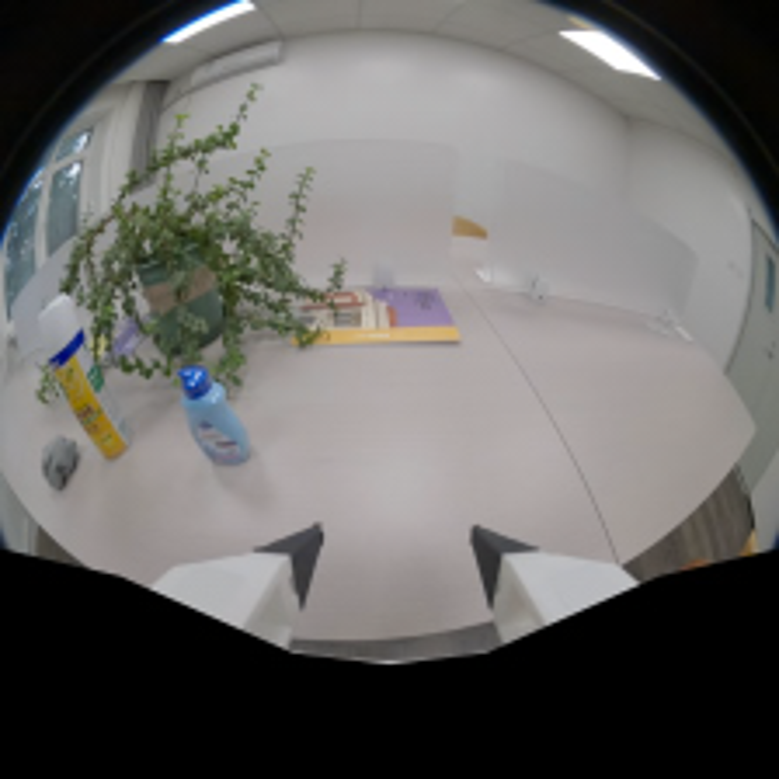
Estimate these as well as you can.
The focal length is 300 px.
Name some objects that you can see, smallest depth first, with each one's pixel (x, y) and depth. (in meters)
blue bottle: [213, 426], 0.236 m
purple and yellow book: [356, 314], 0.501 m

